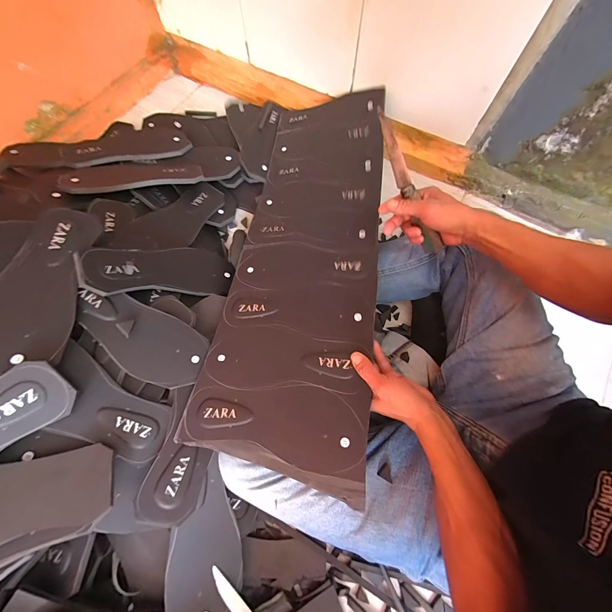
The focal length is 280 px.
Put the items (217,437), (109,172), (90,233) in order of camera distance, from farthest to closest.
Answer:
(109,172)
(90,233)
(217,437)

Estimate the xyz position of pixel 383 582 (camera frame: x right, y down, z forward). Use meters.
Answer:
(0.119, 0.426, 0.434)

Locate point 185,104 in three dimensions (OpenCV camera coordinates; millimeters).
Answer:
(-328, -547, 765)

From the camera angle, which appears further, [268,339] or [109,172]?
[109,172]

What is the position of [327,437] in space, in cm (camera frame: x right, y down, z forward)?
(2.7, 16.4, 35.1)

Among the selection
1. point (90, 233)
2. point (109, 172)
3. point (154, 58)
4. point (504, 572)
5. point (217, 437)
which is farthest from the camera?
point (154, 58)

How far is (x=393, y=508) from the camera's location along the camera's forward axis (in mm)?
364

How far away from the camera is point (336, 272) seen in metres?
0.480

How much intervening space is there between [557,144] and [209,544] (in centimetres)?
95.3

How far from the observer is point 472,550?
279 mm

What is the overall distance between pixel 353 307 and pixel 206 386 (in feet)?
0.819

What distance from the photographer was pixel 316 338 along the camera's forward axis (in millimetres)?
423

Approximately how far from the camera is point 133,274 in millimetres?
439

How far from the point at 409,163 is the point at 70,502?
2.816 feet

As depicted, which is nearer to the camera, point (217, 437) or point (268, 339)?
point (217, 437)

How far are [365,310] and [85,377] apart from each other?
0.402 meters

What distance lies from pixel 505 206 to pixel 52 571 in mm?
1027

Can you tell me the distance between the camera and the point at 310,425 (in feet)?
1.194

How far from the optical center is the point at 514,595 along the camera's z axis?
0.253 metres

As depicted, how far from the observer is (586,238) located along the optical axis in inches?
24.98

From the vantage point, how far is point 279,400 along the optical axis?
390 mm

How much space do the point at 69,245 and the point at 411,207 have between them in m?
0.497

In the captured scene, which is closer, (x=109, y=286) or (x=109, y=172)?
(x=109, y=286)
